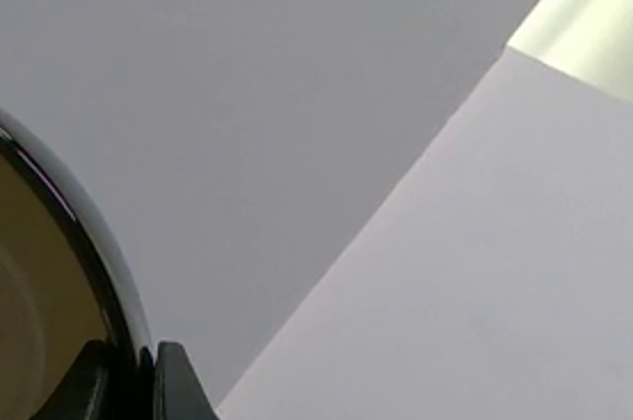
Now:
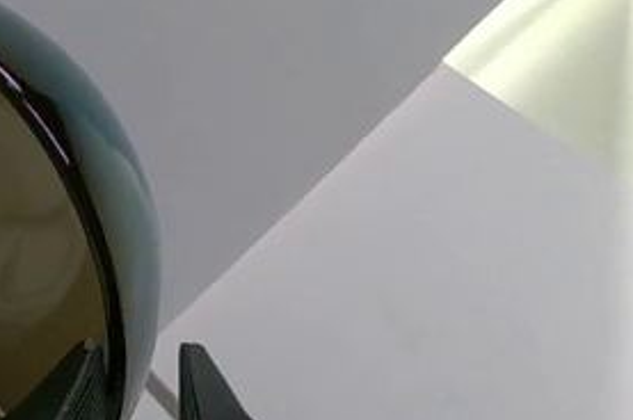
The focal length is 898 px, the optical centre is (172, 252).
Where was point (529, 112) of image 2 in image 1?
[611, 88]
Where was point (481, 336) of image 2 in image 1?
[590, 349]
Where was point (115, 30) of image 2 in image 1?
[128, 81]
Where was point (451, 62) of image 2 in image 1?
[516, 45]
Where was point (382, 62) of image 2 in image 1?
[438, 58]
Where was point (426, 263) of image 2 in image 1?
[517, 273]
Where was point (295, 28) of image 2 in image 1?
[333, 41]
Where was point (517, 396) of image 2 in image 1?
out of view
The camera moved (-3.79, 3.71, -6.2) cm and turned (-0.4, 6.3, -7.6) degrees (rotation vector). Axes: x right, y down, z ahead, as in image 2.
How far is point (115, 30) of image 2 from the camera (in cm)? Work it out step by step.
In image 1: (128, 81)
Lens distortion: small
Without the rotation = (128, 81) rotated by (0.4, -6.3, 7.6) degrees = (52, 62)
Parallax in x = 52 - 115 = -63 px
Pixels from centre = 52 - 172 = -120 px
Depth = (focal length * move right - pixels from centre * move ahead) / parallax = (898 * (-3.79) - (-120) * (-6.2)) / (-63) = (-3403.42 - 744) / (-63) = -4147.42 / (-63) = 65.8 cm
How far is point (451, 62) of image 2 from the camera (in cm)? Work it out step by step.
In image 1: (516, 45)
Lens distortion: small
Without the rotation = (516, 45) rotated by (0.4, -6.3, 7.6) degrees = (431, 85)
Parallax in y = 85 - 62 = 23 px
Pixels from centre = 85 - 252 = -167 px
Depth = (focal length * move down - pixels from centre * move ahead) / parallax = (898 * 3.71 - (-167) * (-6.2)) / 23 = (3331.58 - 1035.4) / 23 = 2296.18 / 23 = 99.8 cm
